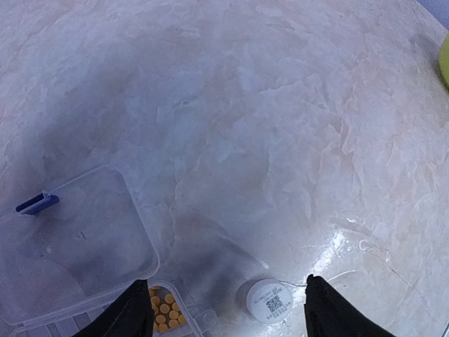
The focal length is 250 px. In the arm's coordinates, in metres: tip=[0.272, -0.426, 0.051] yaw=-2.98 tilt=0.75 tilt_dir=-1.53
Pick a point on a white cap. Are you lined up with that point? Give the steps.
White cap: pixel (269, 298)
Where the gripper would land, going straight down: (219, 277)
Gap right in the image: about 0.026 m
Gap up in the image: about -0.012 m
Image right, in the arm's axes = (cos(yaw), sin(yaw)) = (cos(-2.98), sin(-2.98)) = (-0.987, -0.161)
Image up, in the arm's axes = (-sin(yaw), cos(yaw)) = (0.161, -0.987)
Move = gap right * image right + gap up * image up = 0.026 * (-0.987, -0.161) + (-0.012) * (0.161, -0.987) = (-0.028, 0.008) m
Goal = tip + move = (0.272, -0.426) + (-0.028, 0.008) = (0.244, -0.418) m
Distance to move = sqrt((-0.028)^2 + 0.008^2) = 0.029 m
Lined up (within 0.02 m)? 0.029 >= 0.02, so no
